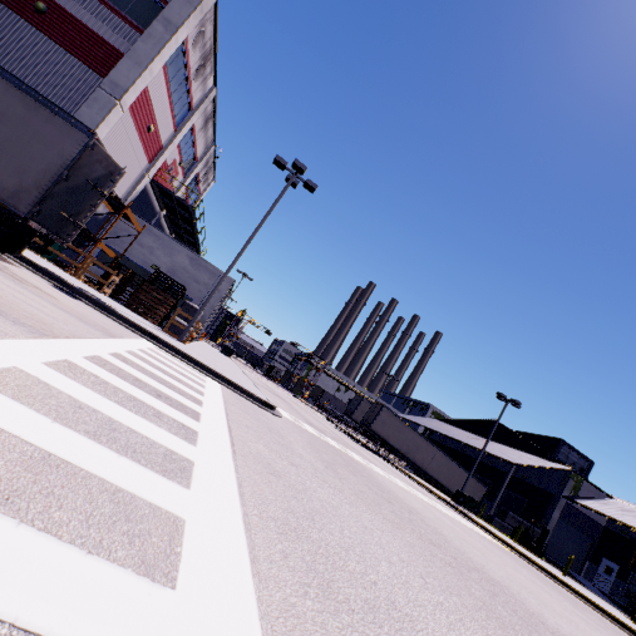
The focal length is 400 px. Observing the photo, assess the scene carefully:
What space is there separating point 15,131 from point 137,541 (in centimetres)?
1170

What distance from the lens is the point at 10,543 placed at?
1.72m

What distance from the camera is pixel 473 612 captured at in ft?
15.8

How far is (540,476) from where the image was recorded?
37400 mm

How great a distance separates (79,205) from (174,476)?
10.2 m

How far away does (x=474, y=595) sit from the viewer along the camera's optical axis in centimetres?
576

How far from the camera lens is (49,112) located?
10431mm

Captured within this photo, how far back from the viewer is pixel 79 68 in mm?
18062

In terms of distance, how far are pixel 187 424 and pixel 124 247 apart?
75.9ft

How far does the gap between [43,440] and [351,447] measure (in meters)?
24.1

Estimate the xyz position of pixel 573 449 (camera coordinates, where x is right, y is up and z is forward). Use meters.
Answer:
(25.67, -13.26, 38.68)

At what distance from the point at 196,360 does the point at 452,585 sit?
10.8 m

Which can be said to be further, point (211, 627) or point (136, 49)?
point (136, 49)

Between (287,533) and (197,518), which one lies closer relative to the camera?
(197,518)

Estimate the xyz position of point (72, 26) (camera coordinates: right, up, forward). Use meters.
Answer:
(-10.46, 12.39, 18.07)

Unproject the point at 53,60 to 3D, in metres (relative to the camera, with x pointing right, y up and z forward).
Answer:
(-11.12, 10.80, 17.82)

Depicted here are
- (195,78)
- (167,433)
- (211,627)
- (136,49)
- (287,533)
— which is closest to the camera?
(211,627)

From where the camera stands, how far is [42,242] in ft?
58.2

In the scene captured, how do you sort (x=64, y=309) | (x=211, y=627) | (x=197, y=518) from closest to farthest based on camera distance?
(x=211, y=627) → (x=197, y=518) → (x=64, y=309)

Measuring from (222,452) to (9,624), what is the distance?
3.92m

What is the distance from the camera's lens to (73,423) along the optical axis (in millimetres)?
3330

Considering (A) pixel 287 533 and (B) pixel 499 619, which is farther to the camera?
(B) pixel 499 619

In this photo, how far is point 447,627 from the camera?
3758 mm
